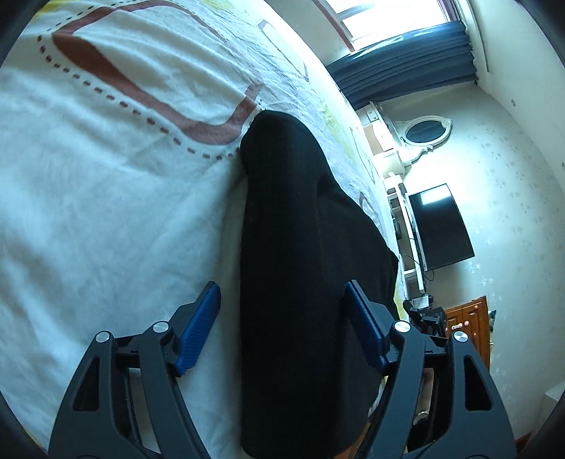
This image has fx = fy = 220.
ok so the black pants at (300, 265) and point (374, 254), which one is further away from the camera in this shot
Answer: Point (374, 254).
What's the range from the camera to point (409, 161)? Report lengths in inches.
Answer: 88.2 inches.
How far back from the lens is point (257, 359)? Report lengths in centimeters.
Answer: 10.2 centimeters.
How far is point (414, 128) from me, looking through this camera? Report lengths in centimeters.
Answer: 237.5 centimeters.
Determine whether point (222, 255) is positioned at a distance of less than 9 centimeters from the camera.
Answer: No.
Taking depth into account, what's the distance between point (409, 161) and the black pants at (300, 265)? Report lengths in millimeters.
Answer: 2753 millimeters.
